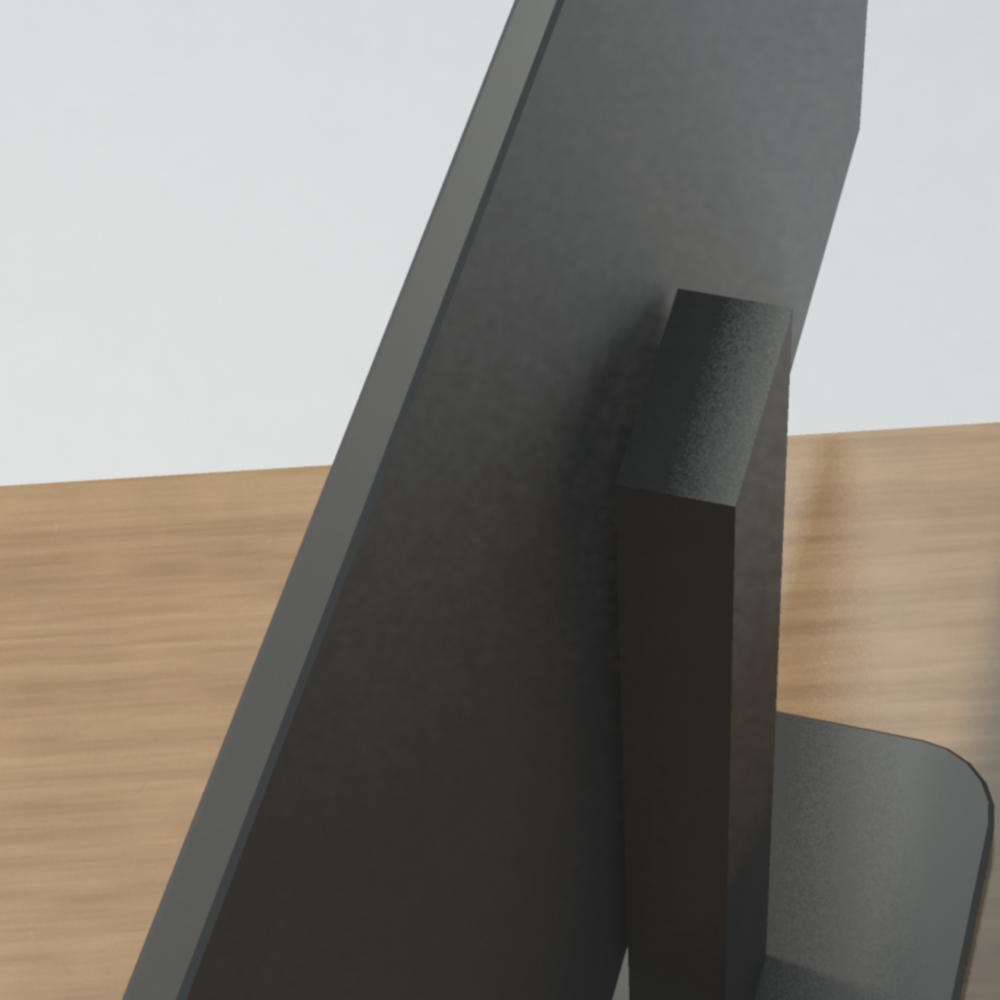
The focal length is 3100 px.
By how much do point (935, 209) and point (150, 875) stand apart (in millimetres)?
1163

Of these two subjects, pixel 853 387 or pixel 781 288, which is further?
pixel 853 387

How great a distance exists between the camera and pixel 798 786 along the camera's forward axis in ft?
2.959

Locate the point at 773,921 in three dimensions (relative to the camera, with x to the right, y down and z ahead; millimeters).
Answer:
(77, 119, 874)

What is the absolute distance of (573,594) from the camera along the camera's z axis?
2.015 feet

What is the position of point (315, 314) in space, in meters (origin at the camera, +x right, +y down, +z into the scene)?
(-0.115, -0.116, 1.934)

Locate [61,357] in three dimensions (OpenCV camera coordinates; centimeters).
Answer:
(-27.2, -8.8, 192.2)

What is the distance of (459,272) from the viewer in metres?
0.468

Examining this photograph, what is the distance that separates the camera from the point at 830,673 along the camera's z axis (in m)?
0.938

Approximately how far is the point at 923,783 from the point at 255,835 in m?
0.515

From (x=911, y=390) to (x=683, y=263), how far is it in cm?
121.9

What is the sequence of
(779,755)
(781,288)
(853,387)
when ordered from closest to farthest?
(781,288)
(779,755)
(853,387)

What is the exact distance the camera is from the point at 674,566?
0.645 m

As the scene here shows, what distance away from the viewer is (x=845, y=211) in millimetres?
1968

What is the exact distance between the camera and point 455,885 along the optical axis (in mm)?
551

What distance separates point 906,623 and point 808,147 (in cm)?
17.4

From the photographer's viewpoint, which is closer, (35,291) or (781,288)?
(781,288)

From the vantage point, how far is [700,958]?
768mm

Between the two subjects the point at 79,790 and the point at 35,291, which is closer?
the point at 79,790

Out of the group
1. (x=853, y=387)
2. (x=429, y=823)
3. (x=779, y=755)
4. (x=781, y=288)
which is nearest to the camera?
(x=429, y=823)

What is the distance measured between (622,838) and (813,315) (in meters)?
1.201

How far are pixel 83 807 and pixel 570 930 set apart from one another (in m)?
0.270

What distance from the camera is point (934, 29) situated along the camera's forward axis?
206.7 centimetres
